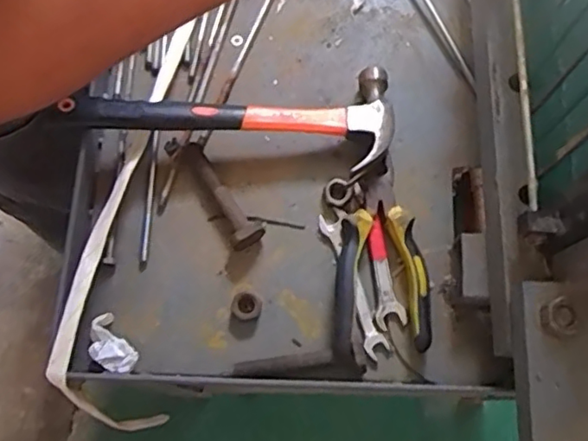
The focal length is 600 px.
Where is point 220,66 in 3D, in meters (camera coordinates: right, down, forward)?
(-0.078, -0.163, 0.637)

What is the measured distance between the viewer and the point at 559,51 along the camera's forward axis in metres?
0.51

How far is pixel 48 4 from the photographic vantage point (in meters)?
0.29

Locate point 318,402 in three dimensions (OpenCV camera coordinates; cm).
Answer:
(4.9, 36.0, 119.6)

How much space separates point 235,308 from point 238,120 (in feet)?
0.58

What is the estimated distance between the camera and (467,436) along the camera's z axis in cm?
117.0

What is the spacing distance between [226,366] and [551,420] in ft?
0.87

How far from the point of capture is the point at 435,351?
55.1 centimetres

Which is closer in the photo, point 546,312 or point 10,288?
point 546,312

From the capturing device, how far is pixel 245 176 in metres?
0.60

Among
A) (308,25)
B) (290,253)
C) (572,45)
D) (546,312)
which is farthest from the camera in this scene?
(308,25)

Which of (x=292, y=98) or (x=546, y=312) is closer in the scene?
(x=546, y=312)

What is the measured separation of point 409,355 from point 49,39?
0.40 m

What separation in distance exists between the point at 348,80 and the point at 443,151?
123 millimetres

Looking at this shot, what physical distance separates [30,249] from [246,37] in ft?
2.41

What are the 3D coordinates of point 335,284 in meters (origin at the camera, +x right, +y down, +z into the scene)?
(0.037, 0.057, 0.538)

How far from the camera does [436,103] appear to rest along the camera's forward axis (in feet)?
2.07

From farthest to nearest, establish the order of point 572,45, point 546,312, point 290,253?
point 290,253 → point 572,45 → point 546,312

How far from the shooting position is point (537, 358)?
44.1cm

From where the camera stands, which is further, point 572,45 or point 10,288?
point 10,288

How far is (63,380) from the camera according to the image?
498mm

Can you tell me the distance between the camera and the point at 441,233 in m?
0.58

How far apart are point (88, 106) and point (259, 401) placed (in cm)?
77.8
